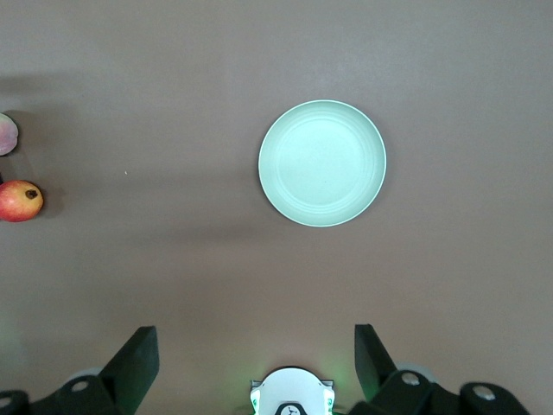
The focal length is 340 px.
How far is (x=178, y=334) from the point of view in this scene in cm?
72.2

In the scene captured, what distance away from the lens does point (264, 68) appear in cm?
57.2

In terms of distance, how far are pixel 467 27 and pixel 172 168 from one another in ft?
1.836

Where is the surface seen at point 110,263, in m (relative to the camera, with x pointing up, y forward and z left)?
(-0.112, 0.683, 0.346)

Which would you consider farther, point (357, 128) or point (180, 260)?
point (180, 260)

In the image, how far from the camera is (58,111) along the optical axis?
1.987 ft

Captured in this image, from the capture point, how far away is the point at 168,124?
0.604 m

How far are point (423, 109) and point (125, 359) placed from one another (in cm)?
59.8

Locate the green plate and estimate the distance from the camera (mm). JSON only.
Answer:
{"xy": [321, 163], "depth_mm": 607}

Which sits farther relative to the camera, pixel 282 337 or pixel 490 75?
pixel 282 337

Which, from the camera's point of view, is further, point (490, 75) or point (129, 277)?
point (129, 277)

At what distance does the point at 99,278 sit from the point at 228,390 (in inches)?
14.88

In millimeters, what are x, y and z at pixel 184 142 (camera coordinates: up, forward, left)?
(122, 612, 172)

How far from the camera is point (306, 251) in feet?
2.161

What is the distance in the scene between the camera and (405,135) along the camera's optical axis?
1.942 feet

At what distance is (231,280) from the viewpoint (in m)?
0.682

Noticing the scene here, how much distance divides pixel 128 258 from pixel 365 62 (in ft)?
1.919

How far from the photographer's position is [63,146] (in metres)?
0.623
